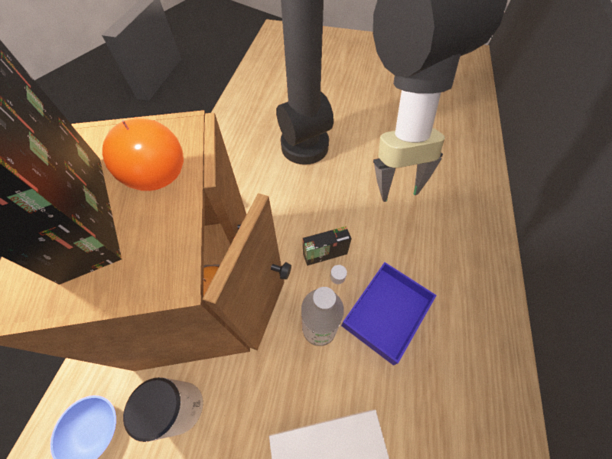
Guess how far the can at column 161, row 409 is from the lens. The distance from the camera to the can at column 161, row 409 is 0.393 m.
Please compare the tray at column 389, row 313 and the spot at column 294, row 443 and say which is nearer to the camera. Between the tray at column 389, row 313 and the spot at column 294, row 443, the lens is nearest to the spot at column 294, row 443.
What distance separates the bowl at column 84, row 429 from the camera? The depth of the bowl at column 84, row 429 is 0.470 m.
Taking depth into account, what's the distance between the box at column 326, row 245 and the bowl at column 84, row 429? Between the box at column 326, row 245 and the bowl at column 84, row 429, the distance is 0.490 m.
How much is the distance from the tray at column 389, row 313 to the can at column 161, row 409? As the crow flies, the tray at column 389, row 313 to the can at column 161, row 409 is 0.395 m.
